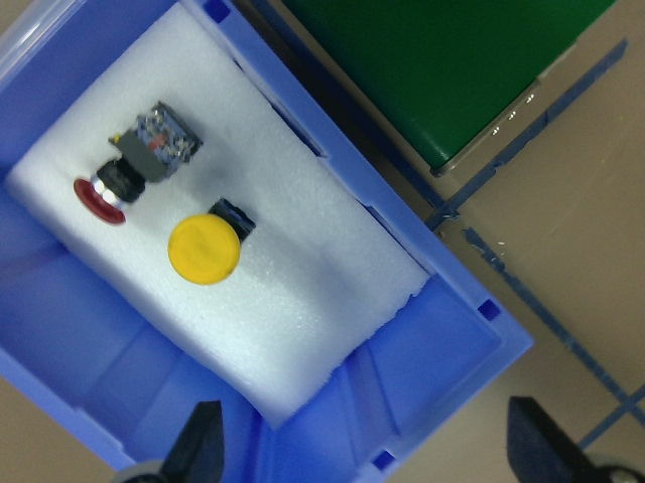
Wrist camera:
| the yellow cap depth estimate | 257 millimetres |
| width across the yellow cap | 39 millimetres |
